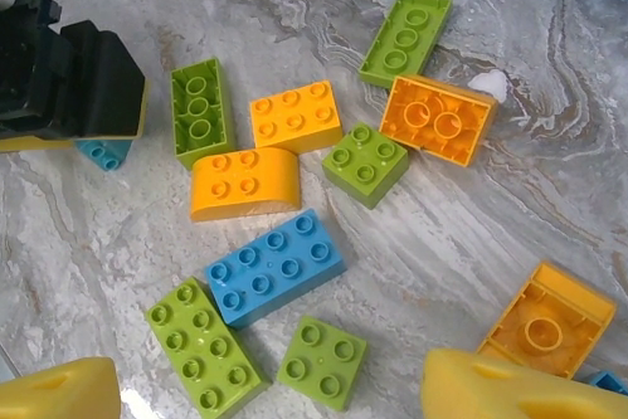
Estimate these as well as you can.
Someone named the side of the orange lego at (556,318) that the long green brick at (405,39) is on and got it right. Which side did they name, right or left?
left

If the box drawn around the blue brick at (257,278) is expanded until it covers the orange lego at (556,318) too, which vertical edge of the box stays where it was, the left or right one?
left

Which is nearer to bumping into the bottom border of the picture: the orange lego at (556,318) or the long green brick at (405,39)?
the orange lego

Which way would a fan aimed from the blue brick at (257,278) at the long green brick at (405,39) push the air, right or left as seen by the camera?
right

